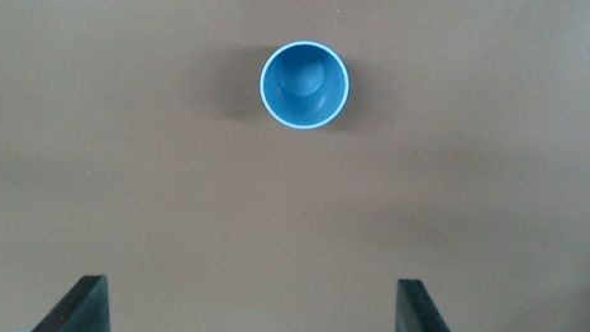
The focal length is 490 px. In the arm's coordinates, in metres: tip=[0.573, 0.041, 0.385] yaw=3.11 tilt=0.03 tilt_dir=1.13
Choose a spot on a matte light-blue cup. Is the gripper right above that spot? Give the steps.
Matte light-blue cup: at (304, 77)
Where the gripper would land: (280, 114)
Offset right in the image ≈ 0.027 m
Offset up in the image ≈ 0.041 m
Image right, in the arm's axes = (cos(yaw), sin(yaw)) = (cos(3.11), sin(3.11)) = (-1.000, 0.032)
Image up, in the arm's axes = (-sin(yaw), cos(yaw)) = (-0.032, -1.000)
Move = offset right · image right + offset up · image up = 0.027 · (-1.000, 0.032) + 0.041 · (-0.032, -1.000) = (-0.028, -0.040) m
Target = tip + move = (0.573, 0.041) + (-0.028, -0.040) = (0.545, 0.001) m
Length of the move = √((-0.028)² + (-0.040)²) = 0.049 m
Lined up (within 0.02 m)? 0.049 ≥ 0.02, so no
